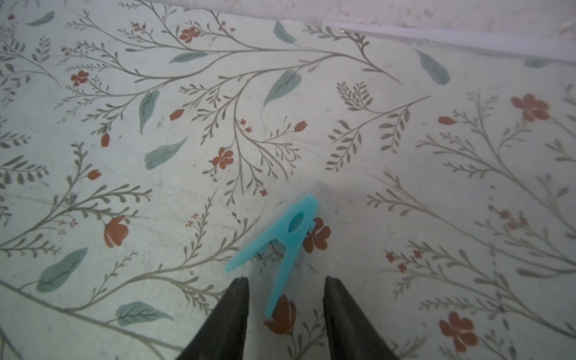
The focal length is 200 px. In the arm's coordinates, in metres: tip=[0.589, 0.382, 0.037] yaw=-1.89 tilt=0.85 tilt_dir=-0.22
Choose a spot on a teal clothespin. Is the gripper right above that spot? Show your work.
Teal clothespin: at (287, 237)
Spot straight below the gripper: (288, 290)
Gap right in the picture ≈ 0.001 m
Gap up in the picture ≈ 0.022 m
Picture right, in the arm's axes = (cos(yaw), sin(yaw)) = (cos(-1.89), sin(-1.89)) = (-0.314, -0.949)
Picture up, in the arm's axes = (-sin(yaw), cos(yaw)) = (0.949, -0.314)
Move = gap right × picture right + gap up × picture up = 0.001 × (-0.314, -0.949) + 0.022 × (0.949, -0.314) = (0.021, -0.008) m
New position = tip + move = (0.589, 0.382) + (0.021, -0.008) = (0.610, 0.374) m
Length of the move = √(0.021² + (-0.008)²) = 0.022 m
Lined up (within 0.02 m)? 0.022 ≥ 0.02, so no
